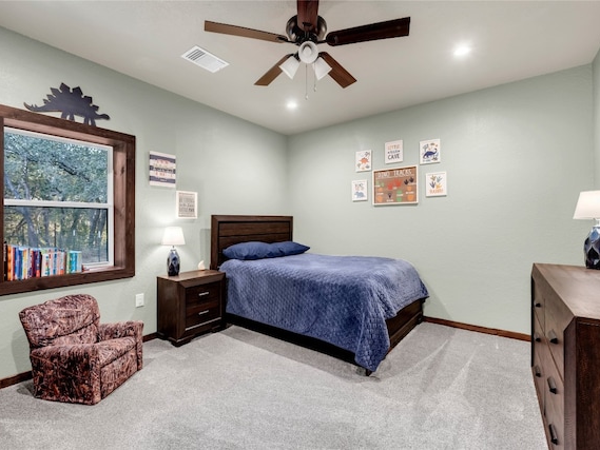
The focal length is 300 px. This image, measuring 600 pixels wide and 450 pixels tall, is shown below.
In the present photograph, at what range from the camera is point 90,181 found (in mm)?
3004

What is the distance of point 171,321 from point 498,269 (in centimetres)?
355

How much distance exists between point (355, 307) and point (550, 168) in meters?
2.49

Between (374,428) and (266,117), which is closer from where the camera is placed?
(374,428)

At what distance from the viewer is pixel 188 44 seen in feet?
8.35

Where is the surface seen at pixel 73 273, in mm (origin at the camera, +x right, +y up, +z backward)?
(-2044, -438, -2713)

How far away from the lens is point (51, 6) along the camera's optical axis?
6.85 ft

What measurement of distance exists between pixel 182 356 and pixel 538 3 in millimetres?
3941

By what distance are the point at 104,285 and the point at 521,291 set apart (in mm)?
4236

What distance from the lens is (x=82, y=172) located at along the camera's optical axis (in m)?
2.96

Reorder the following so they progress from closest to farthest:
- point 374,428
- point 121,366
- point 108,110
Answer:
point 374,428, point 121,366, point 108,110

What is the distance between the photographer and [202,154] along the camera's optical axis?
3812 millimetres

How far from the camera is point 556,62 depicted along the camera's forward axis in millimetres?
2816

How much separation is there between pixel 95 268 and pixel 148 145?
1.37 metres

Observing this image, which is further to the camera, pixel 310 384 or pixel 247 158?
pixel 247 158

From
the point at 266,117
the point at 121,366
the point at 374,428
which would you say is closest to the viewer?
the point at 374,428

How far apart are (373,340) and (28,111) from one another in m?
3.35

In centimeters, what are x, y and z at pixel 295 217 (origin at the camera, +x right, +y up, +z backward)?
(-7, 13, -513)

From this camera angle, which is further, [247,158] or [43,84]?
[247,158]

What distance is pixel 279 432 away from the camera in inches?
70.1

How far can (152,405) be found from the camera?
204cm

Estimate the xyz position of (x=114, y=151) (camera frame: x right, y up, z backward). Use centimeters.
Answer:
(-191, 76, -310)

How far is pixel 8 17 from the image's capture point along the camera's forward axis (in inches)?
86.8
